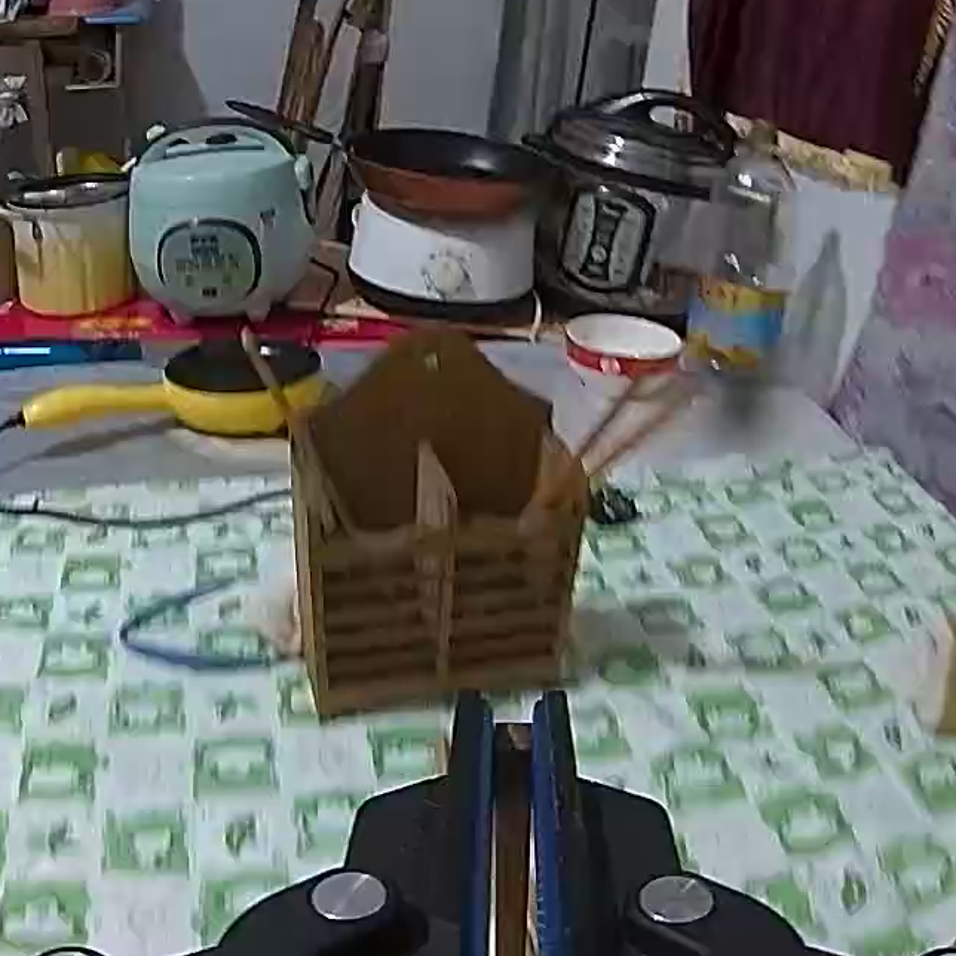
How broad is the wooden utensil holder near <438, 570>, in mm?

It measures about 149 mm.

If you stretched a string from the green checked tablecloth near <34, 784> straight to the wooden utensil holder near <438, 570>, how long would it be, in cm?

About 24.0 cm, straight-line.

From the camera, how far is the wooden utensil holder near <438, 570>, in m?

Depth: 0.461 m.

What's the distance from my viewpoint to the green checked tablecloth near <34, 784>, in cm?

40.4 cm.

